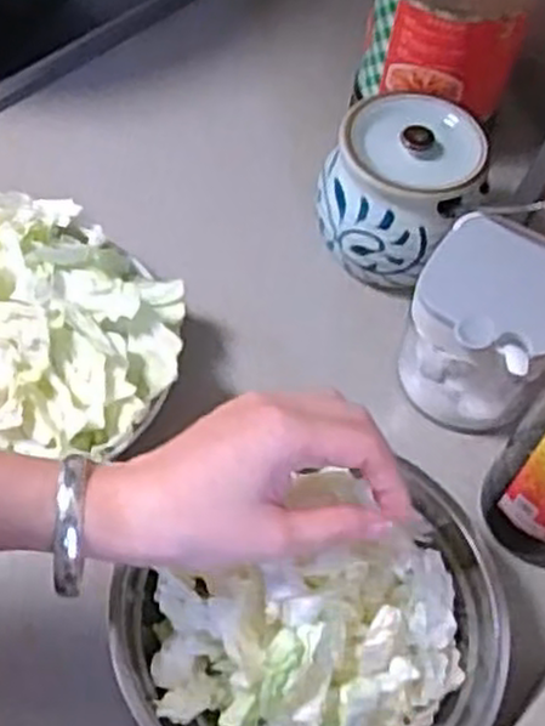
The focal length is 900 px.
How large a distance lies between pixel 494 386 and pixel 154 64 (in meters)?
0.412

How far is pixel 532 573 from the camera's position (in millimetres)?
505

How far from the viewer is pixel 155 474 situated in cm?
35.1

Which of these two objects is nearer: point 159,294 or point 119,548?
point 119,548

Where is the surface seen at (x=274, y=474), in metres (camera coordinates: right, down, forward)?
(0.001, 0.044, 0.352)

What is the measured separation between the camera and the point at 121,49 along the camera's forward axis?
757 mm

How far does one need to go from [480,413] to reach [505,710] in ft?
0.589

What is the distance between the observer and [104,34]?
29.62 inches

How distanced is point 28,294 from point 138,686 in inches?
8.32

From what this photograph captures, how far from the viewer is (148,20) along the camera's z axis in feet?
2.552

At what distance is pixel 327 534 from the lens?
0.366m

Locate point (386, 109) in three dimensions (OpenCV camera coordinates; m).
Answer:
(0.072, -0.161, 0.573)

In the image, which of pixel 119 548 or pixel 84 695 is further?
pixel 84 695

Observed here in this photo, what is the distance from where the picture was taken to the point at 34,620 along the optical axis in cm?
47.5

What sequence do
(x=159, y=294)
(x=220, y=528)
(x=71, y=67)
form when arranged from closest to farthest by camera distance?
(x=220, y=528), (x=159, y=294), (x=71, y=67)

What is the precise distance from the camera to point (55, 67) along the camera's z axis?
0.724m

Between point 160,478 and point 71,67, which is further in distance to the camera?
point 71,67

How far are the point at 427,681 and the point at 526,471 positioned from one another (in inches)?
4.45

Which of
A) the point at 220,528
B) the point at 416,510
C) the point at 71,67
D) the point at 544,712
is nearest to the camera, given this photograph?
the point at 220,528

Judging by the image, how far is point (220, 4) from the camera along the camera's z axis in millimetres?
799

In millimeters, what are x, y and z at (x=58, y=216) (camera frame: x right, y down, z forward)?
(-132, -90, 545)

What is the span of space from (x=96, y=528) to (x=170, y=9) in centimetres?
58.1

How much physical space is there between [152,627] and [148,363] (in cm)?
14.4
